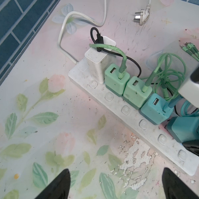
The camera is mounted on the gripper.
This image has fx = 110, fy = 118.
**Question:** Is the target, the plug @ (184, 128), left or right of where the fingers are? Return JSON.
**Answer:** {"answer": "right"}

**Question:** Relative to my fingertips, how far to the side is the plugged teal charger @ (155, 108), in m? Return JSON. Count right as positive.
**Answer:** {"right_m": 0.06}

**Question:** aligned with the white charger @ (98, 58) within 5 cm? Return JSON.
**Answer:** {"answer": false}

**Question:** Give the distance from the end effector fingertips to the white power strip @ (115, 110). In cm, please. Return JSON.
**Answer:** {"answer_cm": 13}

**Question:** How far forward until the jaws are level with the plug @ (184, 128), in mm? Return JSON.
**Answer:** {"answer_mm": 70}

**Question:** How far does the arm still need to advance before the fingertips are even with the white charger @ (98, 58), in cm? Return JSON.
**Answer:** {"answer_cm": 14}

